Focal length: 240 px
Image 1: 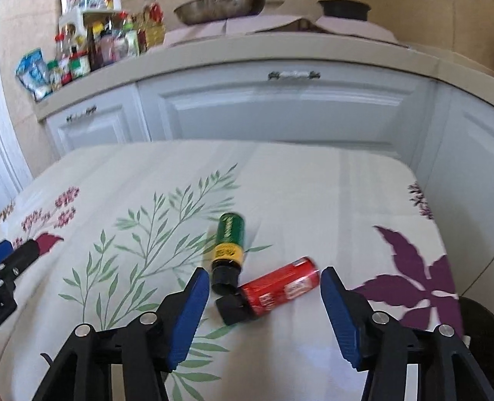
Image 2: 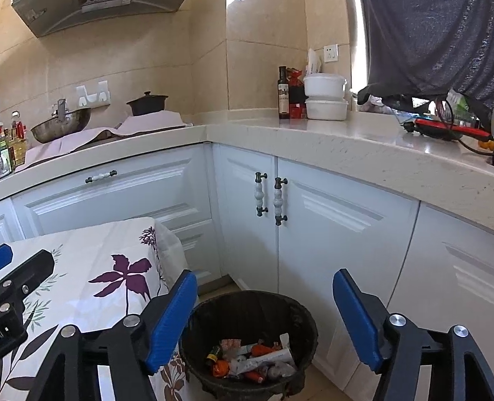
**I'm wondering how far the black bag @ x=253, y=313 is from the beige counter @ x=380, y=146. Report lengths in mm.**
About 455 millimeters.

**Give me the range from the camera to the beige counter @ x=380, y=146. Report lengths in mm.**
About 272 millimeters.

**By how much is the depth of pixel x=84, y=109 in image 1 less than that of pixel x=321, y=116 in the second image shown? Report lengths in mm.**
339 millimeters.

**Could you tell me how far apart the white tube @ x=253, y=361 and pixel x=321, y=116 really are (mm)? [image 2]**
About 854 millimeters.

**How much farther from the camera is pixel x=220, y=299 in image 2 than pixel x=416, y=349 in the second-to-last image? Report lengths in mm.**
458 millimeters.

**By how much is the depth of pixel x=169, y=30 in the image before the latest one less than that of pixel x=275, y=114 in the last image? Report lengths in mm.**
325 millimeters.

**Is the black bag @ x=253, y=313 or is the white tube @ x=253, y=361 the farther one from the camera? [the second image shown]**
The black bag.

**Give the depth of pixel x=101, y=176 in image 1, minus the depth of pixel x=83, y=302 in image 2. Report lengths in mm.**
76 millimeters.

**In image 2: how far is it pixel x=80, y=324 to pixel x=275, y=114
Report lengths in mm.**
About 1031 millimeters.

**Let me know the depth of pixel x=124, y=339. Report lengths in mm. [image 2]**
About 65 millimeters.

